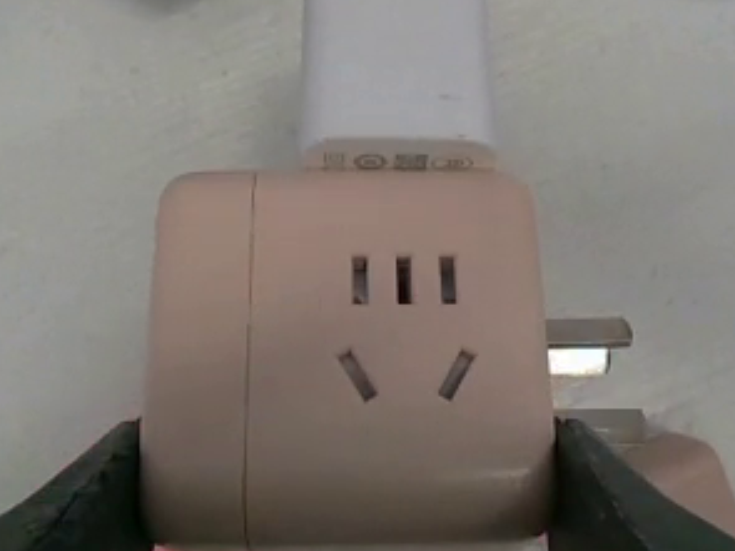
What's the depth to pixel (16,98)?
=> approx. 25.4 cm
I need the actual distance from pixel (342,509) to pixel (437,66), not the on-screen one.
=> approx. 6.9 cm
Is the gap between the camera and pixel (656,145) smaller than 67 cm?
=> yes
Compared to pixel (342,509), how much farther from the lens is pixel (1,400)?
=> approx. 12.6 cm
